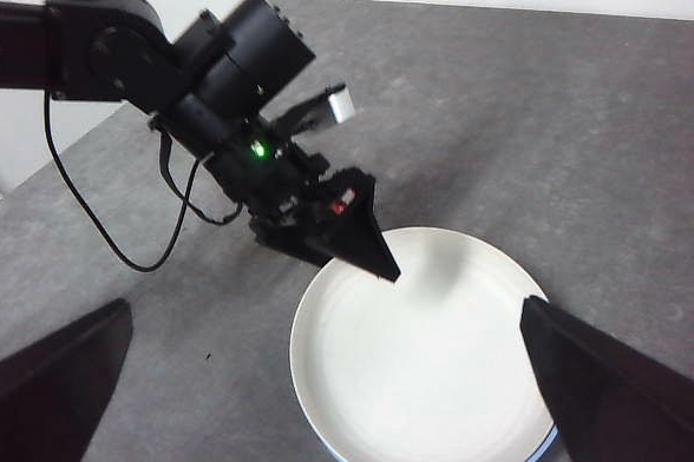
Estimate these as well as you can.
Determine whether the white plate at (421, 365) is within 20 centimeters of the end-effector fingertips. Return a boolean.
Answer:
false
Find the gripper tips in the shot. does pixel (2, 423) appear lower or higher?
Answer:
lower
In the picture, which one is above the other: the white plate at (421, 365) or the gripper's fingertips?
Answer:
the gripper's fingertips
